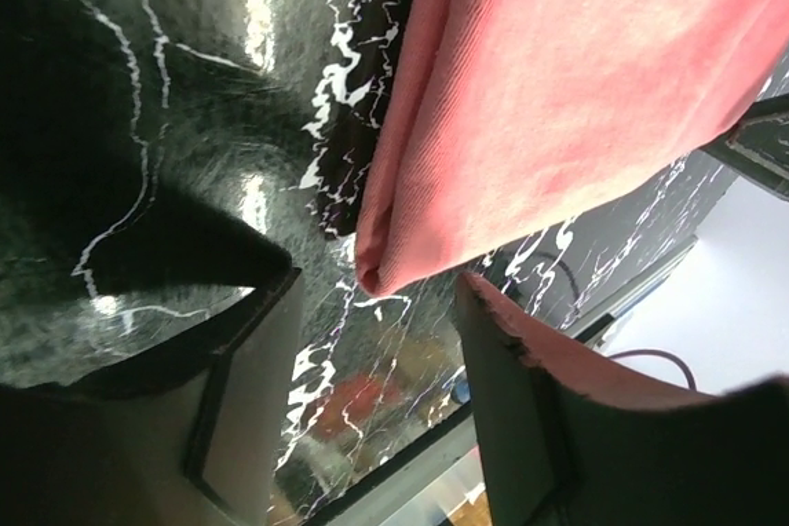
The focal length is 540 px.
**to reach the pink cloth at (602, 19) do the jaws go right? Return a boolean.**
True

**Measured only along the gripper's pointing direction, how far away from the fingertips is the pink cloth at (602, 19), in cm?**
About 4.4 cm.

